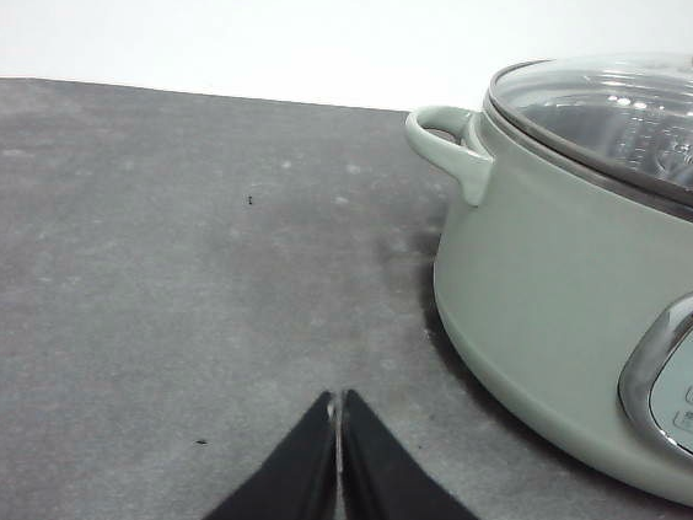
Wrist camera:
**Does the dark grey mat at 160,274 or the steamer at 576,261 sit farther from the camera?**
I think the dark grey mat.

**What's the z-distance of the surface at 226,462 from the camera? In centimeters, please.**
Depth: 24.6 centimeters.

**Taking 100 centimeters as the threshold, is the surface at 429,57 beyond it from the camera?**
no

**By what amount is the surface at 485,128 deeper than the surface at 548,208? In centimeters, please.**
4.7 centimeters, approximately.

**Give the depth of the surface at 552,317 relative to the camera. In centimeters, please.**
23.0 centimeters from the camera.

